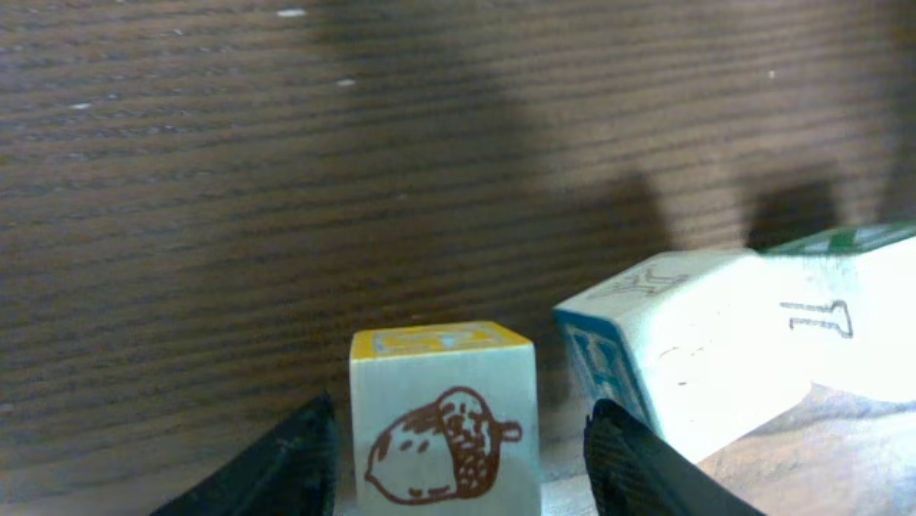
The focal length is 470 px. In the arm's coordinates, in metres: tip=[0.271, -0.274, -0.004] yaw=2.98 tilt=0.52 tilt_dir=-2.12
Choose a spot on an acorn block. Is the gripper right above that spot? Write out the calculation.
Acorn block: pixel (445, 422)
Spot straight below the gripper: (456, 423)
Error right in the picture ~ -0.006 m
Error up in the picture ~ 0.007 m
Picture right, in the arm's axes = (cos(yaw), sin(yaw)) = (cos(2.98), sin(2.98)) = (-0.987, 0.161)
Picture up, in the arm's axes = (-sin(yaw), cos(yaw)) = (-0.161, -0.987)
Move = error right * picture right + error up * picture up = -0.006 * (-0.987, 0.161) + 0.007 * (-0.161, -0.987) = (0.005, -0.008) m
Target = tip + move = (0.271, -0.274) + (0.005, -0.008) = (0.276, -0.282) m
Length of the move = sqrt(0.005**2 + (-0.008)**2) = 0.009 m
Lined up (within 0.02 m)? 0.009 < 0.02, so yes
